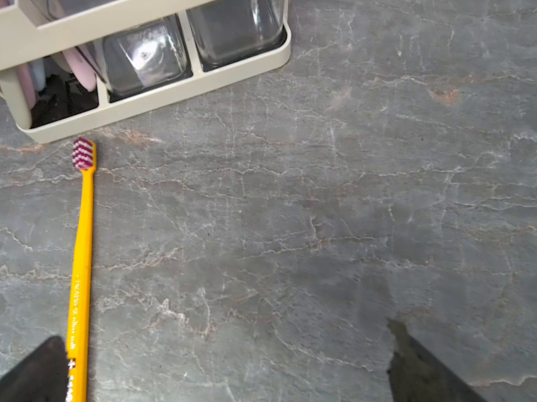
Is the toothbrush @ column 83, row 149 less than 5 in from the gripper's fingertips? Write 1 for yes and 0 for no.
0
